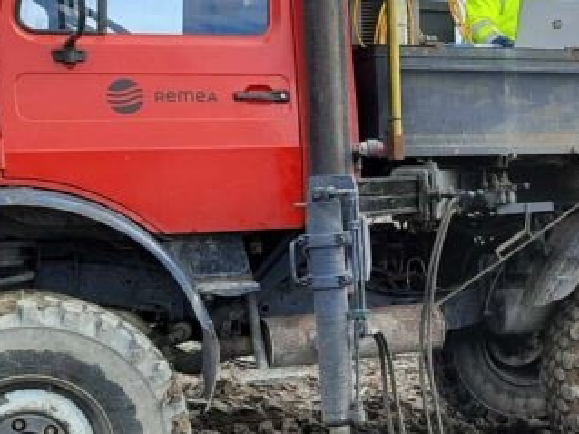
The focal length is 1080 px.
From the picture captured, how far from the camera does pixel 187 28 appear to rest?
15.0 ft

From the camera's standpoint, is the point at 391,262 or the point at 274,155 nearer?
the point at 274,155

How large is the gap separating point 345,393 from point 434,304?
142cm

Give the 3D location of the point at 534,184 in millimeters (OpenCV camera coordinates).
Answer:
(1252, -166, 5469)

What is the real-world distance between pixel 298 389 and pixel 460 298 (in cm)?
226

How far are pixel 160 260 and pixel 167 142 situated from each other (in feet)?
1.61

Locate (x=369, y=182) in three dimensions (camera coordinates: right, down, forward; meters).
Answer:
(0.35, -0.15, 4.80)

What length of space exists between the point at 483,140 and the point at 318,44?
117 cm

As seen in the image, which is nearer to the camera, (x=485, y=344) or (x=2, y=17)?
(x=2, y=17)

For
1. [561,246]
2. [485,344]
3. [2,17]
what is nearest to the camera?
[2,17]

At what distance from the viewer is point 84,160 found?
14.5 ft

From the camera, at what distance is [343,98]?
4.14 m

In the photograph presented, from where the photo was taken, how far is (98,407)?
433 centimetres

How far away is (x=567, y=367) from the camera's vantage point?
5126 mm

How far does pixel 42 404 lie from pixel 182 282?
70cm

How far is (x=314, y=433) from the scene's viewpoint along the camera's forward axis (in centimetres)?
645

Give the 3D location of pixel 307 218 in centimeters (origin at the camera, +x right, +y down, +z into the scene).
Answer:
(7, 1, 389)

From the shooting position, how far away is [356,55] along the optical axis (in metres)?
4.98

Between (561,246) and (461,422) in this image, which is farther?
(461,422)

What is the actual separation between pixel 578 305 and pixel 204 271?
1.83 m

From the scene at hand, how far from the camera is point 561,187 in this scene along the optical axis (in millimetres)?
5419

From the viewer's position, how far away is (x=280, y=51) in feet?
15.2

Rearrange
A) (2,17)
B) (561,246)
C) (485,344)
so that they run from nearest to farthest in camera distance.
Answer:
1. (2,17)
2. (561,246)
3. (485,344)
